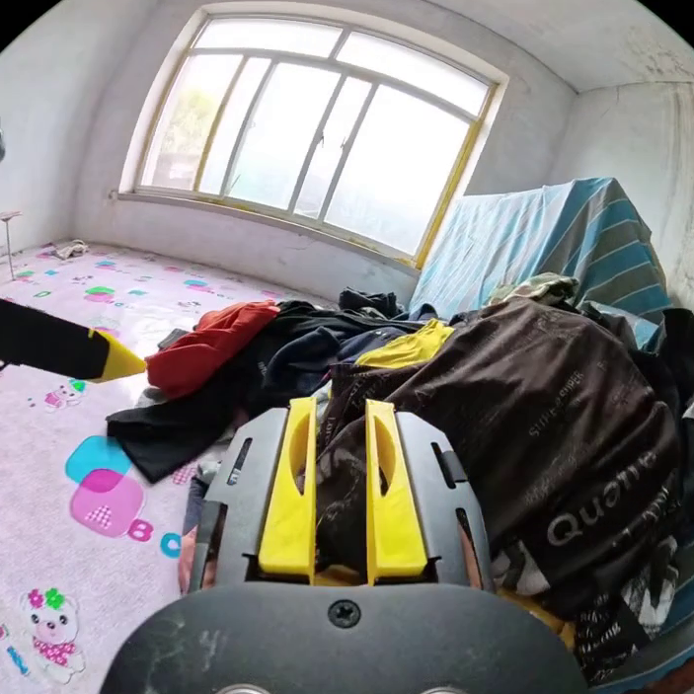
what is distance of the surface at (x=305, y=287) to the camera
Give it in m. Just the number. 3.174
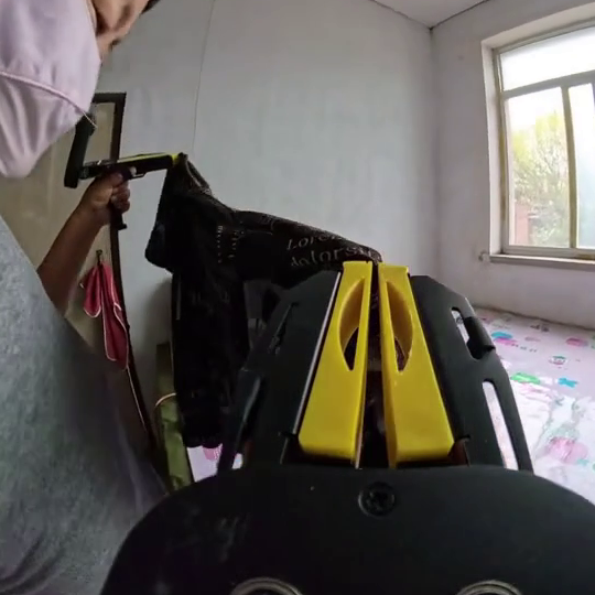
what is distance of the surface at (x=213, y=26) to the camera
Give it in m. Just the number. 2.021
